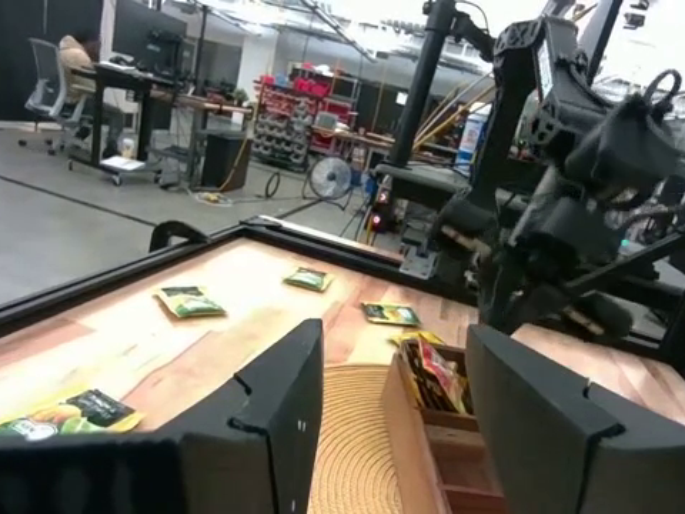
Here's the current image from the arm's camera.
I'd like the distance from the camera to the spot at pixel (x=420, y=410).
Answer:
12.8 inches
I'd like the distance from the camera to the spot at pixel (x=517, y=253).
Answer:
14.7 inches
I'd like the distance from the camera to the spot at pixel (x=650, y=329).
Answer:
28.2 inches
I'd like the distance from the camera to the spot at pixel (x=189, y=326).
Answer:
18.8 inches
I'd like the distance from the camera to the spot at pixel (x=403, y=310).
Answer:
24.6 inches
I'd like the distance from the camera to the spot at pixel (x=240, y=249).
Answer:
27.7 inches
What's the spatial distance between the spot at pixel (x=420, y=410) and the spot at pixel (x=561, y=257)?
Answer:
6.7 inches
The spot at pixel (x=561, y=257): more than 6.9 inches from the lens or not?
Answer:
Yes
